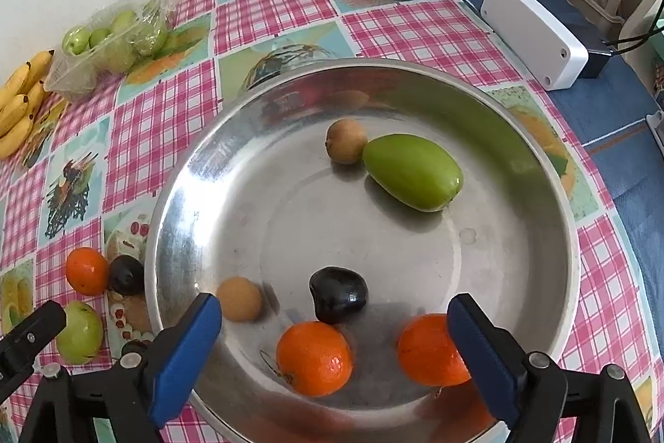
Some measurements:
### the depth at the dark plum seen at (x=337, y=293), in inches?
It's about 5.6in away.

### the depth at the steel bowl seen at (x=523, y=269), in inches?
It's about 5.8in away.

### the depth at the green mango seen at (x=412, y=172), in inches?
It's about 5.9in away.

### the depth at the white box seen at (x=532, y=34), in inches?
It's about 7.3in away.

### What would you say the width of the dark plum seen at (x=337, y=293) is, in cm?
That'd be about 2.7cm.

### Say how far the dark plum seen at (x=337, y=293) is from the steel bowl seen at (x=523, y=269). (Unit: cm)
Roughly 10.5cm in a straight line.

